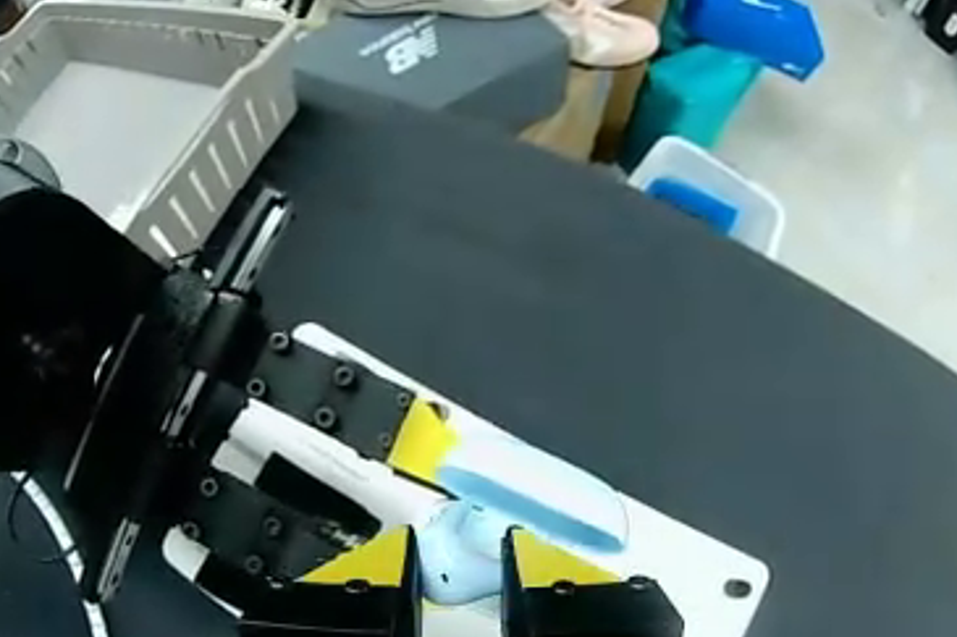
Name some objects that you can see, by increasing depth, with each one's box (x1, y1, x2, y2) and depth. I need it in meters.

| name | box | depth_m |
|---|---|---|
| gray shoe box | [294, 13, 569, 134] | 0.568 |
| white plastic bin | [629, 136, 784, 260] | 1.019 |

